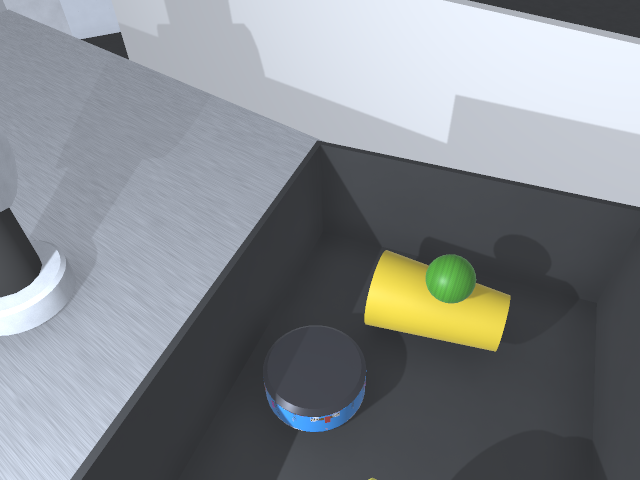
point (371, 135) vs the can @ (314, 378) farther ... Point (371, 135)
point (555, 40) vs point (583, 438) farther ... Point (555, 40)
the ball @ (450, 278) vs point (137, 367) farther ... Point (137, 367)
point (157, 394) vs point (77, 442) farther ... Point (77, 442)
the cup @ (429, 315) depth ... 43 centimeters
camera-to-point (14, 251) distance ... 46 centimeters
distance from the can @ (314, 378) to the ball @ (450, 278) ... 13 centimeters
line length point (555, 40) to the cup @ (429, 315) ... 48 centimeters
